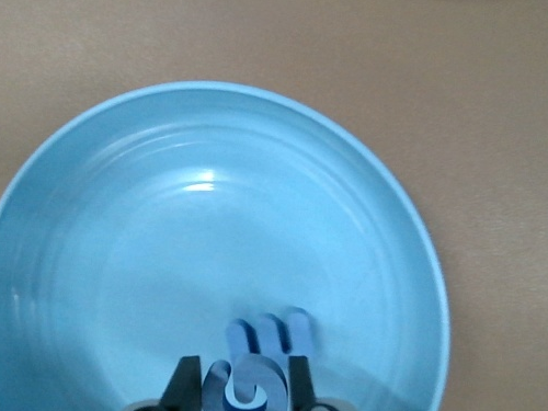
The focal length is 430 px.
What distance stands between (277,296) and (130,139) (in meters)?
0.092

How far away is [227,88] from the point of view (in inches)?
6.40

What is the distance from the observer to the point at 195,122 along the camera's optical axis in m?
0.176

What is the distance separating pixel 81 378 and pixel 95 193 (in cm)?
8.7

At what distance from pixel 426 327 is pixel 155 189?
12.9 cm

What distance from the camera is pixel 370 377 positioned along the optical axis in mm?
177

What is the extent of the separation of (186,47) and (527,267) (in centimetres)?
17.7

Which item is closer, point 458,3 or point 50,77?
point 458,3

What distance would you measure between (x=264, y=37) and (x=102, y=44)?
76mm

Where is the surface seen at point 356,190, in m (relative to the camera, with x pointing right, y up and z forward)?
(0.034, 0.006, 0.173)

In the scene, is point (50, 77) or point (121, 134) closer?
point (121, 134)

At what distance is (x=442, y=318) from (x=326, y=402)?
0.220 feet

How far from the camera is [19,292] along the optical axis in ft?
0.604

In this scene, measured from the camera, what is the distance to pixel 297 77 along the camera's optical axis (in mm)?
188

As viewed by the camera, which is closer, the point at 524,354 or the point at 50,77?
the point at 524,354

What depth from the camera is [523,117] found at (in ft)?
0.580

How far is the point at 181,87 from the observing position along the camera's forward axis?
16.5 centimetres

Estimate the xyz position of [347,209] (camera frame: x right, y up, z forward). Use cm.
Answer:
(3.1, -0.2, 17.6)

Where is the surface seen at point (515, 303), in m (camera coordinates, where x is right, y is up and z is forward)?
(0.103, -0.042, 0.179)

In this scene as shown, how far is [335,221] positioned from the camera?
0.585 feet

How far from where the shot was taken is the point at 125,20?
0.198 m
